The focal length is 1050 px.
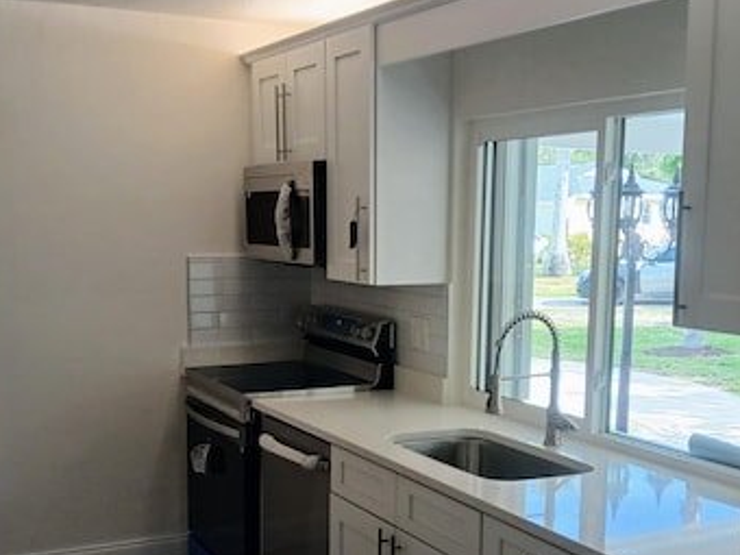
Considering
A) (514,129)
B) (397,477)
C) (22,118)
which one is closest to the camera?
(397,477)

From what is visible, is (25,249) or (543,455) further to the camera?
(25,249)

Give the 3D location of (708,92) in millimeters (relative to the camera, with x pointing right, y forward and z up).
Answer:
(713, 2270, 386)

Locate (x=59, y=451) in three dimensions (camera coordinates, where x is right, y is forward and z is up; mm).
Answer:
(-1325, 4439, -743)

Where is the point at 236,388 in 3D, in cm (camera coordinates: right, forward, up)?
(-52, 406, -43)

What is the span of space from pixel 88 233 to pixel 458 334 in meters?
1.66

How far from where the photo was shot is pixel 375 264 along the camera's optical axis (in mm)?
3776

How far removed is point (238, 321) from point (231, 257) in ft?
0.94

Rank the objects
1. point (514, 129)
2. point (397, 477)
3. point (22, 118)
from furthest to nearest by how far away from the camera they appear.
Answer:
point (22, 118) → point (514, 129) → point (397, 477)

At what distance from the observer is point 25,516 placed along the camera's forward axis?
4.38m

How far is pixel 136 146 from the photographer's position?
453 centimetres

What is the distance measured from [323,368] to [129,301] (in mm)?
885

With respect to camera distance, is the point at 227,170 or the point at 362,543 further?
the point at 227,170

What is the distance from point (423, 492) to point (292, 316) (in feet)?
6.99

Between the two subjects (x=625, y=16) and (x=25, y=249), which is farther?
(x=25, y=249)

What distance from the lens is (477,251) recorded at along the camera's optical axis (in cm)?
386

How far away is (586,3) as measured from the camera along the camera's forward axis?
9.08 feet

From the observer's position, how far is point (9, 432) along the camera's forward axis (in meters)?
4.34

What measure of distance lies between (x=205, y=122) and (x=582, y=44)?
195 cm

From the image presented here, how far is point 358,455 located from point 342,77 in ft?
4.86

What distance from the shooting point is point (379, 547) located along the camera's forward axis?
305cm

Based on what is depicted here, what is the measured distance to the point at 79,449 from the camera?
14.7 feet

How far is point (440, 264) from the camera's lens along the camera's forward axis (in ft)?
12.7
